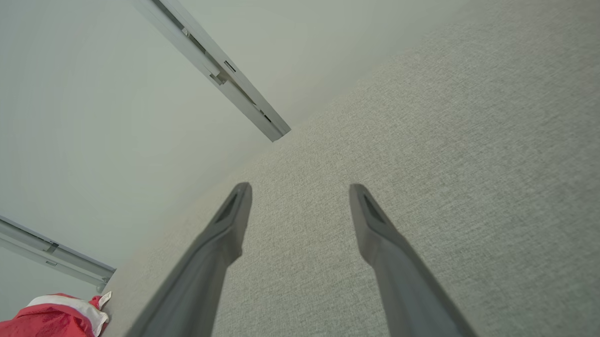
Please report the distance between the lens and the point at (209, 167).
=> roughly 80.9 cm
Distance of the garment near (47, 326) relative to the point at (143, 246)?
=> roughly 19.7 cm
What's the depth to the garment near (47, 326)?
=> roughly 36.8 cm
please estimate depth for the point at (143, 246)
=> roughly 52.9 cm
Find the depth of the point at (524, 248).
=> roughly 13.8 cm
